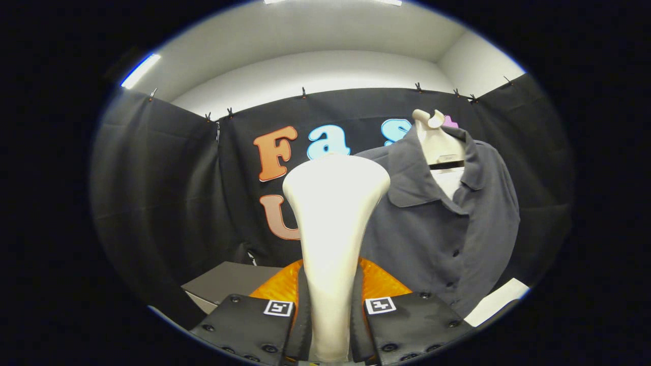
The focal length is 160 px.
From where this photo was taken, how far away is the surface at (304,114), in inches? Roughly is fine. 36 in
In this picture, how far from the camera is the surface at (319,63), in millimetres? 945 mm
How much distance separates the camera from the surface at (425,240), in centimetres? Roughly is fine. 22 cm
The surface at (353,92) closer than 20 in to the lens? no
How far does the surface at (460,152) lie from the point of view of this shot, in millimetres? 246 mm
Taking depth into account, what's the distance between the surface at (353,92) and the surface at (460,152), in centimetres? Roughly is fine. 87 cm
